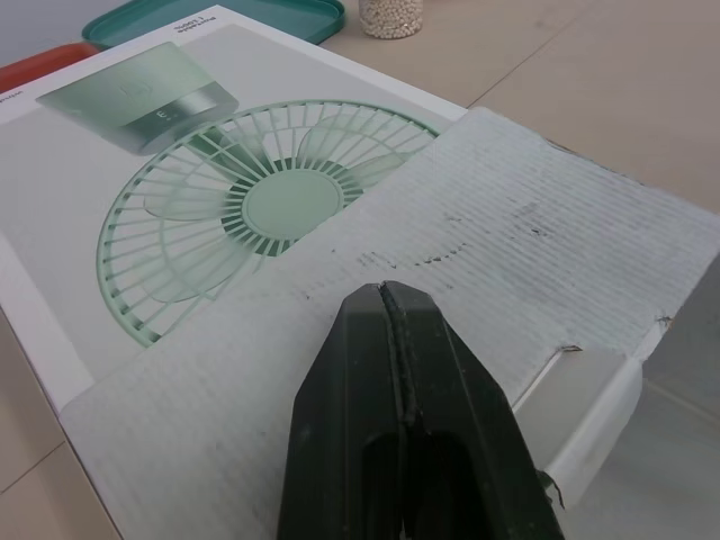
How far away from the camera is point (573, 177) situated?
12.8cm

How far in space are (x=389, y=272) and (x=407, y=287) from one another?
0.042 feet

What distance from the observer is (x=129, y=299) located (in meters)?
0.110

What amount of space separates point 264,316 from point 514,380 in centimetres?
5.7

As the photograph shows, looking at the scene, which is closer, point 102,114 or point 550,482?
point 550,482

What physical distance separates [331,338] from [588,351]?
2.15 inches

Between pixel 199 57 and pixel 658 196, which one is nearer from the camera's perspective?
pixel 658 196

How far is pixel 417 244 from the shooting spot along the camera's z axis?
0.381 ft

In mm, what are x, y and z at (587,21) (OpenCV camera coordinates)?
(194, -212, 372)

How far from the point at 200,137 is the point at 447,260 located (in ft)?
0.320

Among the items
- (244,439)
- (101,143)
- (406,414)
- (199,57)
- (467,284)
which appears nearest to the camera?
(406,414)

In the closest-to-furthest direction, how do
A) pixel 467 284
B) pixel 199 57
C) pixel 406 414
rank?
1. pixel 406 414
2. pixel 467 284
3. pixel 199 57

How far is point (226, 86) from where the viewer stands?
176 mm

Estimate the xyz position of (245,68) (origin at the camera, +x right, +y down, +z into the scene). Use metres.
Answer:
(-0.048, -0.085, 0.185)

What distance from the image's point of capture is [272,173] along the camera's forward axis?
13.9 cm

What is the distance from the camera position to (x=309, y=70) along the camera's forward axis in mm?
180

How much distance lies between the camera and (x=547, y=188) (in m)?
0.126

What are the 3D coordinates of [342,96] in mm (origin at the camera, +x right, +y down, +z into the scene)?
(-6, -65, 165)

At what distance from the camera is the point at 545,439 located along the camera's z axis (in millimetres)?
79

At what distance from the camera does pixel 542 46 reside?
0.353 m

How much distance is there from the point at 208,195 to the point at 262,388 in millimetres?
68

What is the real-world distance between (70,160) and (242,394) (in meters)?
0.114

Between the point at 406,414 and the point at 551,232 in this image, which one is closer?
the point at 406,414
